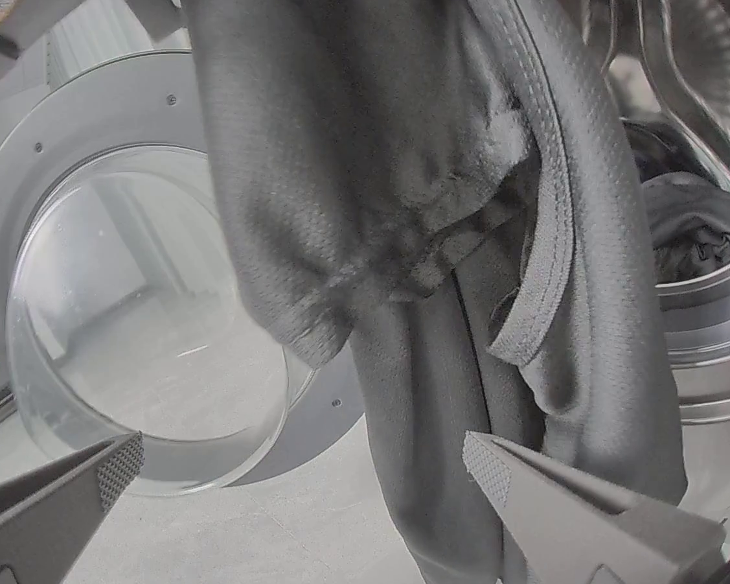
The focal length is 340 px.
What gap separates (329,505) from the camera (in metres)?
0.55

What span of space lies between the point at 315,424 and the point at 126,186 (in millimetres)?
281

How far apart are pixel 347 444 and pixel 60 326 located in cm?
56.8

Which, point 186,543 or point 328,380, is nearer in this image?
point 328,380

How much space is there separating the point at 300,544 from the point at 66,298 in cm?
52.1

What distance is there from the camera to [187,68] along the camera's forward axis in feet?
0.66

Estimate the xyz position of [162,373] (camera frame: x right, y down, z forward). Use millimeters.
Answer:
(-189, 82, 280)

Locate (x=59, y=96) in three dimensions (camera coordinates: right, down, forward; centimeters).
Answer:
(-24.3, -16.0, 17.3)

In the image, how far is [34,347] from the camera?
229mm

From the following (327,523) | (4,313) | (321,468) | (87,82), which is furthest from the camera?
(321,468)

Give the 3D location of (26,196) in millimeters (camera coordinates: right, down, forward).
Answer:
(-290, -81, 191)

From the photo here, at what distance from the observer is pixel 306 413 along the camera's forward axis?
0.32 metres

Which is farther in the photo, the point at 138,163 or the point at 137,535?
the point at 137,535

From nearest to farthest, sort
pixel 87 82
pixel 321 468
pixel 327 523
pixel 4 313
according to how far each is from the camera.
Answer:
pixel 87 82
pixel 4 313
pixel 327 523
pixel 321 468

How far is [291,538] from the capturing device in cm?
49.9

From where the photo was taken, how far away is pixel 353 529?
0.49 meters

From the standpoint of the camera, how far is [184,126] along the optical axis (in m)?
0.21

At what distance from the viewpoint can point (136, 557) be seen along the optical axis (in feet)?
1.61

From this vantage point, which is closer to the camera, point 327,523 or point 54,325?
point 54,325

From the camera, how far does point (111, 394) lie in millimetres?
275

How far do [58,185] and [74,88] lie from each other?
84 millimetres

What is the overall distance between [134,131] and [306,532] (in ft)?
2.06

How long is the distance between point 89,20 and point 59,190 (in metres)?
1.77
